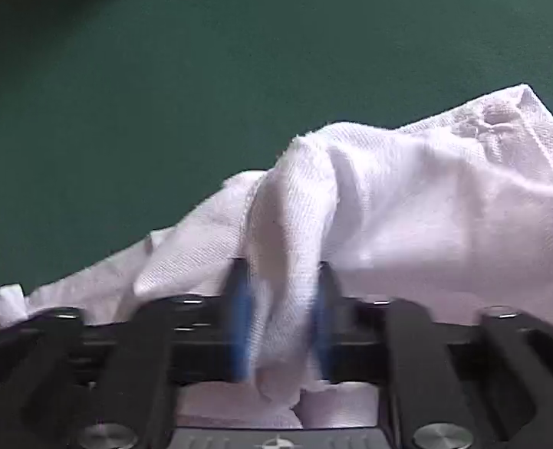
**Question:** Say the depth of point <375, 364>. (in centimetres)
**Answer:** It's about 9.2 cm away.

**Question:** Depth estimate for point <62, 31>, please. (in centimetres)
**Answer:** Depth: 43.2 cm.

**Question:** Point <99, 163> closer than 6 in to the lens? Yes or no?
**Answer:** No

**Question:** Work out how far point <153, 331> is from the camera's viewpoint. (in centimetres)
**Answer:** I'd say 8.8 cm.

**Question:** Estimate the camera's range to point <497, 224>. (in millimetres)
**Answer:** 140 mm.

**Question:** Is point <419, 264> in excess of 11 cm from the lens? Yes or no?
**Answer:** Yes

